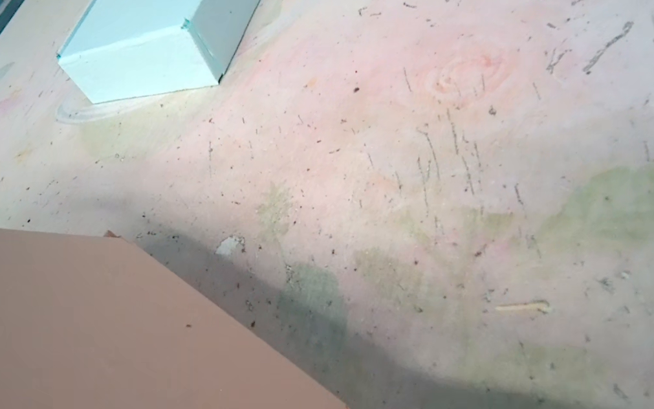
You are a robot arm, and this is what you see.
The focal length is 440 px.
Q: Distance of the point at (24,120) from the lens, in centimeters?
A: 43
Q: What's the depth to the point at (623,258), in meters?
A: 0.15
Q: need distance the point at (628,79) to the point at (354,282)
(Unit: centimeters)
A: 13
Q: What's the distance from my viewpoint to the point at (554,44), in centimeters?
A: 21
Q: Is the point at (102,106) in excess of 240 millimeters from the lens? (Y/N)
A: Y
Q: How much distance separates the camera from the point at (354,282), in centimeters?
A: 19
